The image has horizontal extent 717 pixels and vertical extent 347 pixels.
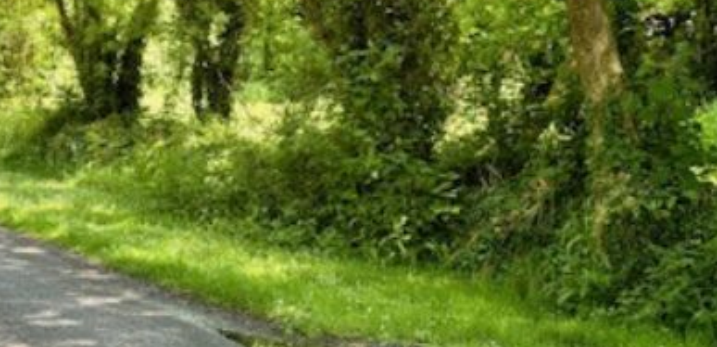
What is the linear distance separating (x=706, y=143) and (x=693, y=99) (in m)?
0.94

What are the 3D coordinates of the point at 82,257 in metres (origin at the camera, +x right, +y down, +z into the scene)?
(-3.07, 0.93, 11.45)

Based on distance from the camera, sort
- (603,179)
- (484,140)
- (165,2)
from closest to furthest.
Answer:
(603,179), (484,140), (165,2)

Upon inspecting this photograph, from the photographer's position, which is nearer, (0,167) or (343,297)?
(343,297)

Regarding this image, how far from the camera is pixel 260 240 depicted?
12.1 meters

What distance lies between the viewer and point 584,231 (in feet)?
30.9

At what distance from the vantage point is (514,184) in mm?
11275

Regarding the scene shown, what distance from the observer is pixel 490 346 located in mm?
7665

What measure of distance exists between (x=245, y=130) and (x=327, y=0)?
397 cm

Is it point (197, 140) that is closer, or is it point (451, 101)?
point (451, 101)

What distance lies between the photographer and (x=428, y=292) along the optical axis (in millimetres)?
9508

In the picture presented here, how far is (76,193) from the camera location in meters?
16.2

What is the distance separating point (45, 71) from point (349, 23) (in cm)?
1980

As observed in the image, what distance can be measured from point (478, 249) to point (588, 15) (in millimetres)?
2554

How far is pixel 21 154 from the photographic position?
22282 mm

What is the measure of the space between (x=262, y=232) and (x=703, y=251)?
550 centimetres

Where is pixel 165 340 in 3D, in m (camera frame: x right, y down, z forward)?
(-1.44, 1.24, 7.76)

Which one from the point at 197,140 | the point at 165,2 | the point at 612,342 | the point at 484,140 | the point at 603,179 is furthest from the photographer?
the point at 165,2

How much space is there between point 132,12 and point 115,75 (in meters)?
1.50

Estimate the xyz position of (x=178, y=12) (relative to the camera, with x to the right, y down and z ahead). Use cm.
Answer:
(-365, -327, 2079)

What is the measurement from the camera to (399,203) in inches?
457

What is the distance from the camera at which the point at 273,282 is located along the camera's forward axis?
9.55 meters

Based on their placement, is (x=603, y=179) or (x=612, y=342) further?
(x=603, y=179)
